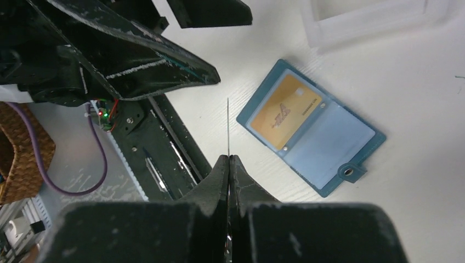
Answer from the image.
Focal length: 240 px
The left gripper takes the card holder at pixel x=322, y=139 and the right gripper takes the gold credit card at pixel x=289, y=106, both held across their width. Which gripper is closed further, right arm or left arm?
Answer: Right arm
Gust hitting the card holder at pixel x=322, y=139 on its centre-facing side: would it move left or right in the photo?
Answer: Right
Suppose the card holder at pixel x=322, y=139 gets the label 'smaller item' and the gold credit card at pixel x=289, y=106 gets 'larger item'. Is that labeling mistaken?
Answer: Yes
